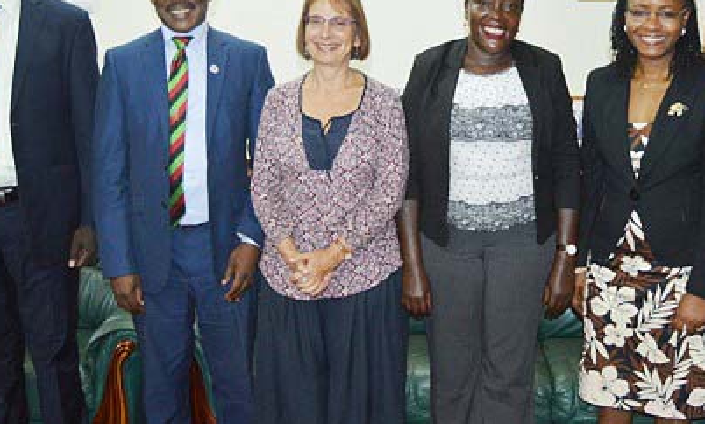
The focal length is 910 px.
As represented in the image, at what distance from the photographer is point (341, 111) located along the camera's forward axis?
2.27 metres

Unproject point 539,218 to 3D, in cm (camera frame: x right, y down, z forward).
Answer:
(47, 2, 227)

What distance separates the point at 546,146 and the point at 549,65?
0.68ft

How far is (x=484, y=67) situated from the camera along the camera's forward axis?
2.27m

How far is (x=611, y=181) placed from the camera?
7.34 feet

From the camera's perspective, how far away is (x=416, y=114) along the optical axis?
7.52 feet

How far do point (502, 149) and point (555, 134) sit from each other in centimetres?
15

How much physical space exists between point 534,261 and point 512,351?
245 mm

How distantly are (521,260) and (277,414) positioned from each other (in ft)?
2.52

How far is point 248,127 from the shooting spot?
8.07 ft

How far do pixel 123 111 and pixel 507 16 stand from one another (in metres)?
1.01

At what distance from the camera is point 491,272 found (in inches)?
90.0

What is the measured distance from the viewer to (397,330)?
2348 mm

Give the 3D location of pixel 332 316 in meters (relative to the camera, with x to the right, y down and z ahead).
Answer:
(-0.05, 0.26, 2.31)

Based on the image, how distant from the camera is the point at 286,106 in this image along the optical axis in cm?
229

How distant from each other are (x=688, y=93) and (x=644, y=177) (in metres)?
0.22

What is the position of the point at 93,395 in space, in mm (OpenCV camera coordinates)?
(-833, 592, 2984)

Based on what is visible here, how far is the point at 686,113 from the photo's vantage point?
211 centimetres
